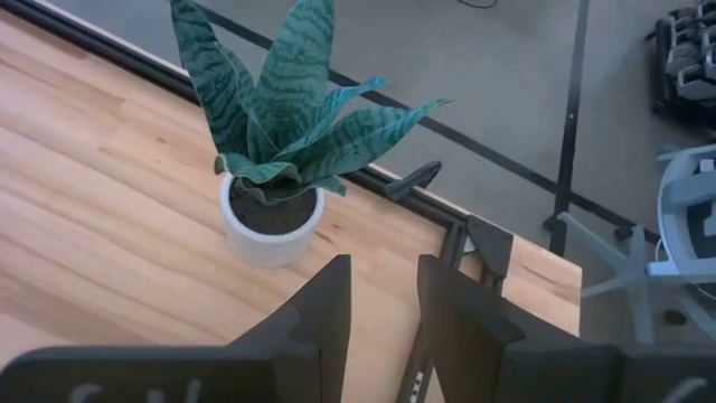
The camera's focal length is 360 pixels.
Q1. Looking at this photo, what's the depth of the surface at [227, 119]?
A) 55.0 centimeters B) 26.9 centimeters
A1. B

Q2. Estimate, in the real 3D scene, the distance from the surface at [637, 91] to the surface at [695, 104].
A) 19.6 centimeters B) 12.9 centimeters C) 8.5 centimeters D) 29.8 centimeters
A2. D

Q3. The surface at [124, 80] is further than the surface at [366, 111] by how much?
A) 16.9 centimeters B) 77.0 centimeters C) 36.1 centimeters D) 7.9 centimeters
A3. A

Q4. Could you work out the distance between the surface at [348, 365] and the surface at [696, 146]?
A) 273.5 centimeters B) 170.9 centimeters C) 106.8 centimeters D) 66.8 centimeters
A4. A

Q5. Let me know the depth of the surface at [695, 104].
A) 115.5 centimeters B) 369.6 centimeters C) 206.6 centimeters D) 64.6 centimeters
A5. C

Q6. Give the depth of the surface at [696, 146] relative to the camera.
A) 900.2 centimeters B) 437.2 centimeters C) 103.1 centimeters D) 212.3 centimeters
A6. D

